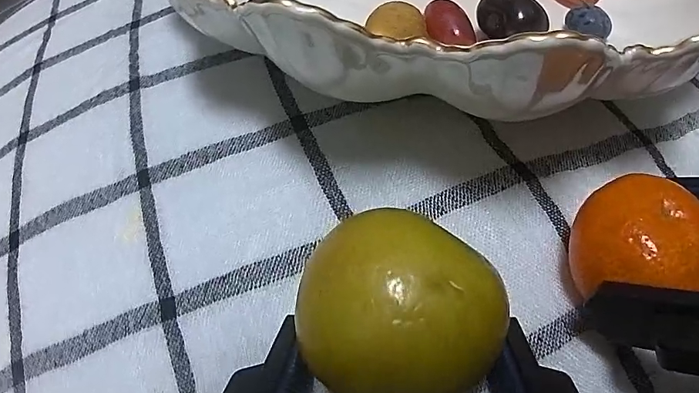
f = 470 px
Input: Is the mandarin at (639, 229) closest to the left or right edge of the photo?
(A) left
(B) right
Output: (B)
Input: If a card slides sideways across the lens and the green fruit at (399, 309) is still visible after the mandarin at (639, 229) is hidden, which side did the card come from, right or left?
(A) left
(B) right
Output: (B)
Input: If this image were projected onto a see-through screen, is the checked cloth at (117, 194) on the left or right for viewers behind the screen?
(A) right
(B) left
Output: (A)
